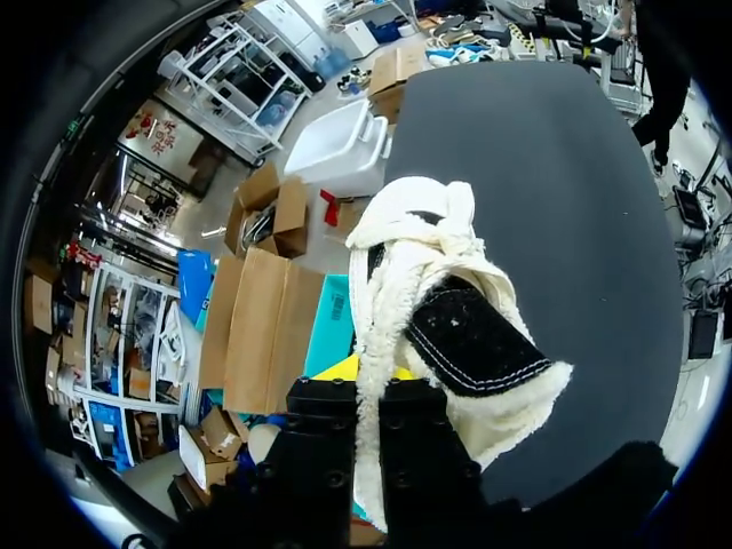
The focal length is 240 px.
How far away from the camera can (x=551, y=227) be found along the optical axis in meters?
0.33

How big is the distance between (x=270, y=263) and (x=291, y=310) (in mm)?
150

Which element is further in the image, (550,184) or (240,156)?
(240,156)

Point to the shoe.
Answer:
(458, 332)

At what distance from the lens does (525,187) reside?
0.38 metres

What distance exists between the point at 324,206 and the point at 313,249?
13.90 inches

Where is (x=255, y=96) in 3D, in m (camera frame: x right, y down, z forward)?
(-1.358, -2.079, 2.130)

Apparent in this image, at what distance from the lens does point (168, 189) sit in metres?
2.98

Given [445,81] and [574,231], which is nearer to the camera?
[574,231]

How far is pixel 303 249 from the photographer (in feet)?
5.67

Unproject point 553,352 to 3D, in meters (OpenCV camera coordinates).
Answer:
(0.284, 0.129, 0.275)

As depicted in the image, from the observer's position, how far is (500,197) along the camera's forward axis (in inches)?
15.69

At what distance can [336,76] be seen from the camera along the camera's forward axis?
9.062ft

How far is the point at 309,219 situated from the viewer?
6.031ft

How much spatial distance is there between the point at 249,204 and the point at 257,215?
13.7 centimetres

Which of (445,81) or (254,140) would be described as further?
(254,140)

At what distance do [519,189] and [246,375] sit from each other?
785mm

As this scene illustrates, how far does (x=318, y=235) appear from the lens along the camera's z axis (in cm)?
171.8
